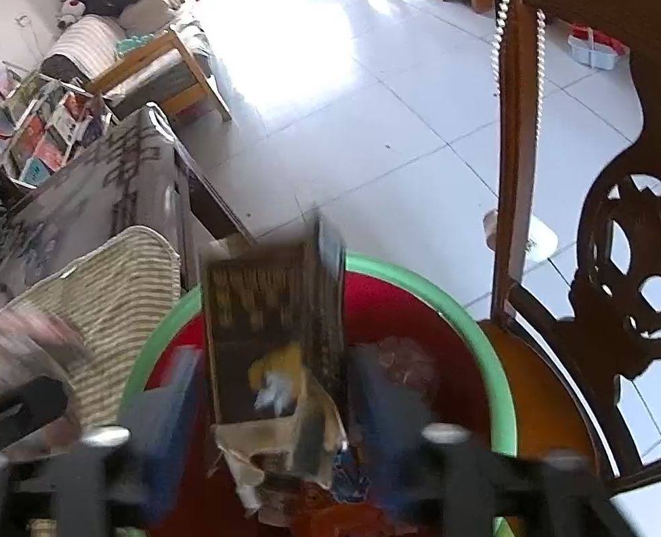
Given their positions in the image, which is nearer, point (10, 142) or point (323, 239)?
point (323, 239)

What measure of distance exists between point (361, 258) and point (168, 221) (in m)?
0.315

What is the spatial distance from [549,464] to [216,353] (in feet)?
0.306

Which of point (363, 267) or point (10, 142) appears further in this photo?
point (10, 142)

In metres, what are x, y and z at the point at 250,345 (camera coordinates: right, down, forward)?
(-0.022, 0.022, 0.117)

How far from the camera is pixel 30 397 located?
4.81 inches

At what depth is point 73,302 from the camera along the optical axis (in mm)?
422

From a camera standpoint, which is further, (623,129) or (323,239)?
(623,129)

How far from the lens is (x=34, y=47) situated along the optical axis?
1.781 meters

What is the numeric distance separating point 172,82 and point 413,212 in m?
1.416

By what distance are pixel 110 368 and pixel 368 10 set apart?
270.8 centimetres

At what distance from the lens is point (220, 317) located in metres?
0.118

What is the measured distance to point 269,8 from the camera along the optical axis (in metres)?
3.047

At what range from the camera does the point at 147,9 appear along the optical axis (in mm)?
2548

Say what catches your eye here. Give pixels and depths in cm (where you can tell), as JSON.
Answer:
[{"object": "dark printed carton", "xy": [273, 341], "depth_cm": 11.6}, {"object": "carved wooden chair", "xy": [638, 206]}]

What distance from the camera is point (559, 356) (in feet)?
1.477

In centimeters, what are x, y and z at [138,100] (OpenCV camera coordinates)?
(-96.0, -85.8, 184.0)

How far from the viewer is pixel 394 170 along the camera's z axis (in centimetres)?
142.9
